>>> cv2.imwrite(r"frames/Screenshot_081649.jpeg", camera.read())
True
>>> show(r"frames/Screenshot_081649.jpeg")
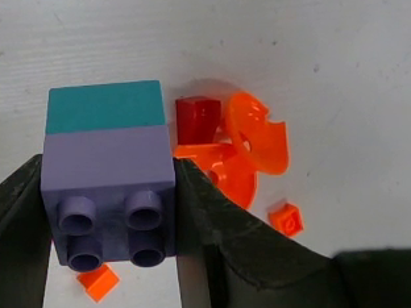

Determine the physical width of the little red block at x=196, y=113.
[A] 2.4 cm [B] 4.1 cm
[A]

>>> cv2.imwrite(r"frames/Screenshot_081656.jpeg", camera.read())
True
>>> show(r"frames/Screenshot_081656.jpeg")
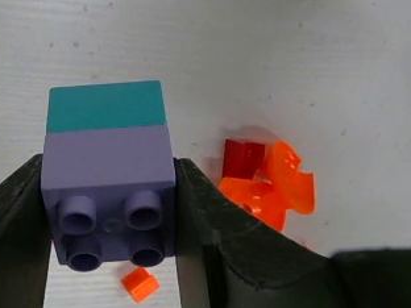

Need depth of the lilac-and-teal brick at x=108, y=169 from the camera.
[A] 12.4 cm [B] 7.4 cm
[A]

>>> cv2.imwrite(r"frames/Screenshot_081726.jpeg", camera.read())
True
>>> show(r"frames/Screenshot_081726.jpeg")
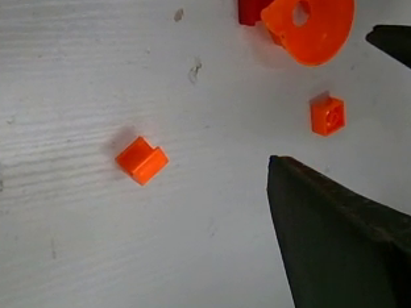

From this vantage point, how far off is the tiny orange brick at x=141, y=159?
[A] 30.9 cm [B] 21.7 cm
[B]

